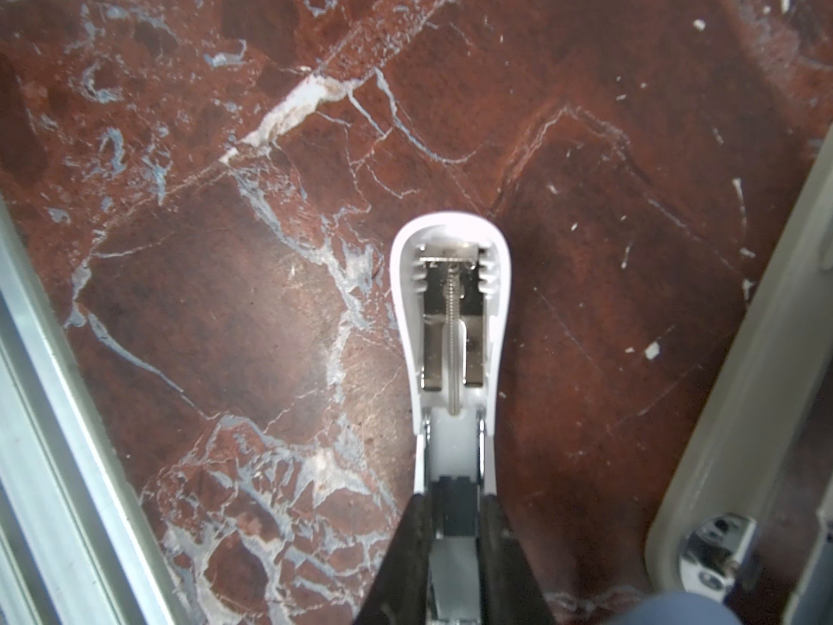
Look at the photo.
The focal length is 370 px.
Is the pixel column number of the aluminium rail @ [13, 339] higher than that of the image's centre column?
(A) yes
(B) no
B
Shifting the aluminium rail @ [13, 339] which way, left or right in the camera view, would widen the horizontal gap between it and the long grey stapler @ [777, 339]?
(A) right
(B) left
B
